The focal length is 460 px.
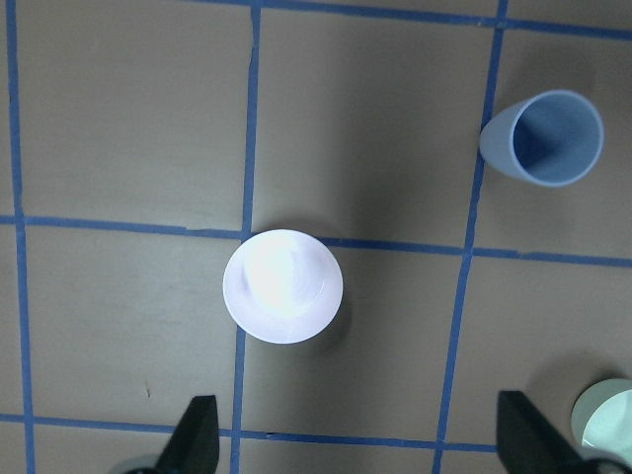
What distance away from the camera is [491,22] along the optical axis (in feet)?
1.428

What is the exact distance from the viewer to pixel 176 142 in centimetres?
46.2

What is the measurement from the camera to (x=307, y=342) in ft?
1.601

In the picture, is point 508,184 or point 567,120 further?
point 508,184

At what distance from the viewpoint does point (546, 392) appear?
48.9 cm

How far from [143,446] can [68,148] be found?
1.101 ft

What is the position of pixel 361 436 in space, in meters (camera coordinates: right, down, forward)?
(0.046, 0.221, 0.503)

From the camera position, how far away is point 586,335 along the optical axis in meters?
0.478

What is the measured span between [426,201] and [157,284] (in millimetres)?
294

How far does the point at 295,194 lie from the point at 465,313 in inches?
8.53

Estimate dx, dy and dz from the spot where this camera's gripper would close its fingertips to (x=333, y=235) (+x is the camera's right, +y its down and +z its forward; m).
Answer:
(0.001, -0.059, 0.310)

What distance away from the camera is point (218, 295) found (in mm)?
485

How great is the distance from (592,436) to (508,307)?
176 millimetres

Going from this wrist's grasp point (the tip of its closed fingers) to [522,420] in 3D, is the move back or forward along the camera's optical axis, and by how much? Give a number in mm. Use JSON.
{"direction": "back", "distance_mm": 33}

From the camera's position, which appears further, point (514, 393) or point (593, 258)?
point (593, 258)

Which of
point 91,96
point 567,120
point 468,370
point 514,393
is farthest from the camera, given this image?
point 468,370

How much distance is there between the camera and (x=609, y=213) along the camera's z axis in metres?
0.459

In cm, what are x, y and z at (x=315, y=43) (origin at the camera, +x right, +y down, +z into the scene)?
(-0.5, -18.7, 44.3)

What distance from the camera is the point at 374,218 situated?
1.530 feet

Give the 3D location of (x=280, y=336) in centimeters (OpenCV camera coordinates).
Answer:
(-3.9, 10.0, 45.6)

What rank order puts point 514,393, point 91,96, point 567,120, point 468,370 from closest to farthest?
point 514,393
point 567,120
point 91,96
point 468,370

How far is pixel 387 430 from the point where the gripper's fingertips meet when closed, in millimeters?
379

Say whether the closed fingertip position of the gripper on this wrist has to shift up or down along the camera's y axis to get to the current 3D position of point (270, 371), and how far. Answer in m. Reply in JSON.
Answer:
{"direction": "down", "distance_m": 0.089}

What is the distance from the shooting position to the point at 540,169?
0.435 m

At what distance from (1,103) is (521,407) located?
21.11 inches

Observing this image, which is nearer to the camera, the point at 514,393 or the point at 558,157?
the point at 514,393

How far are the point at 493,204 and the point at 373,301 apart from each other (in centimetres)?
15.6
